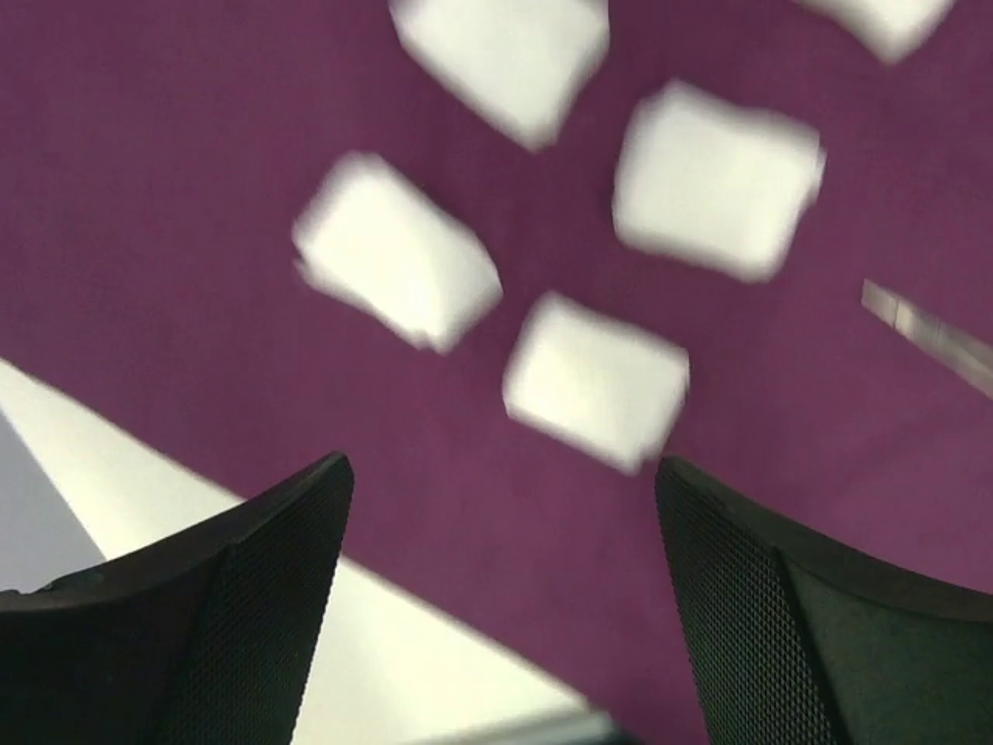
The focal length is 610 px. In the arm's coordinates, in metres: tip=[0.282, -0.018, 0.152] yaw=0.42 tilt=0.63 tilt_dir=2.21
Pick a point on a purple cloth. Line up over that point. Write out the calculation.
Purple cloth: pixel (171, 131)
Where the gripper would land: (546, 357)
Offset right in the picture ≈ -0.167 m
Offset up in the picture ≈ 0.095 m
Picture right, in the arm's axes = (cos(yaw), sin(yaw)) = (cos(0.42), sin(0.42)) = (0.913, 0.408)
Picture up, in the arm's axes = (-sin(yaw), cos(yaw)) = (-0.408, 0.913)
Move = offset right × picture right + offset up × picture up = -0.167 × (0.913, 0.408) + 0.095 × (-0.408, 0.913) = (-0.191, 0.019) m
Goal = tip + move = (0.282, -0.018) + (-0.191, 0.019) = (0.091, 0.001) m
Distance to move = √((-0.191)² + 0.019²) = 0.192 m
Lined up before moving (within 0.02 m)? 0.192 ≥ 0.02, so no
